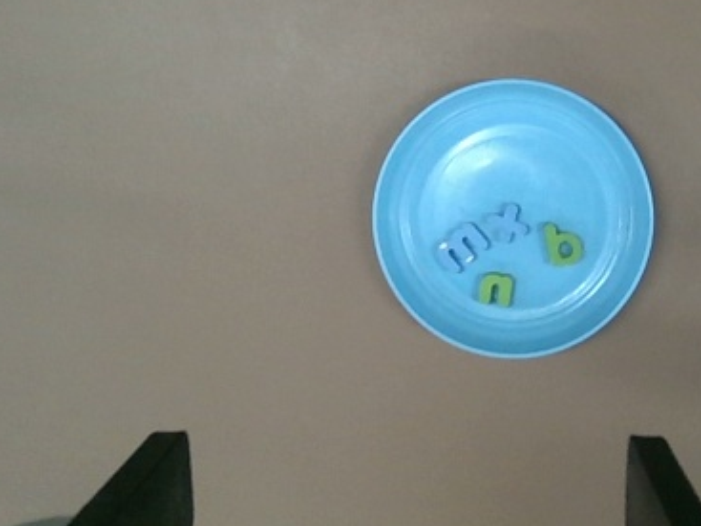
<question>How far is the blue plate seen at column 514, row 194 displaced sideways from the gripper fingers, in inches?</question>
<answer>2.1in to the right</answer>
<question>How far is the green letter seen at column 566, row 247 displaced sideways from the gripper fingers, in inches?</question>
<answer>3.6in to the right</answer>
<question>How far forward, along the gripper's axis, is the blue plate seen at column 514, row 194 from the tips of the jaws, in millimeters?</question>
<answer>385mm</answer>
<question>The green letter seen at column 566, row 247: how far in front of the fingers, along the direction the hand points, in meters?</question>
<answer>0.381m</answer>
